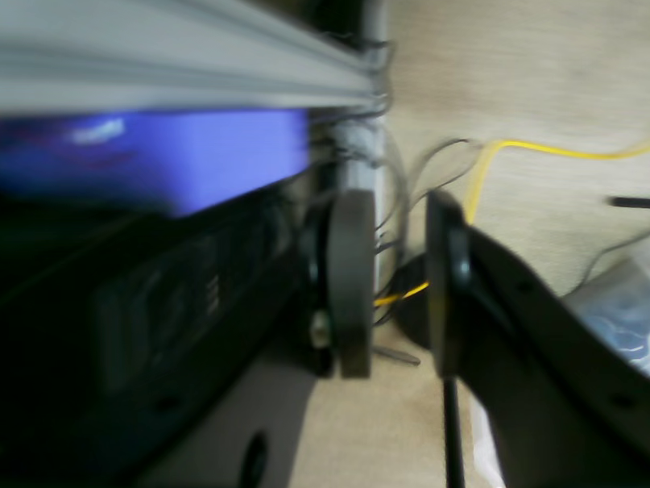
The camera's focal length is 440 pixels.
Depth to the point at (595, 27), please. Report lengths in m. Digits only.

0.65

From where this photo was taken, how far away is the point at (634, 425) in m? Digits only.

0.05

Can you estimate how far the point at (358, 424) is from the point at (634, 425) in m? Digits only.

1.03

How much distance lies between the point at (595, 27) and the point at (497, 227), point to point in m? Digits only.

0.37

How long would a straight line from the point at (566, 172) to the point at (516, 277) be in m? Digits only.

0.77

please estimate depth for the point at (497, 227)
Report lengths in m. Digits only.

0.79

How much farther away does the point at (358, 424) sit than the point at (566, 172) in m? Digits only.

0.28

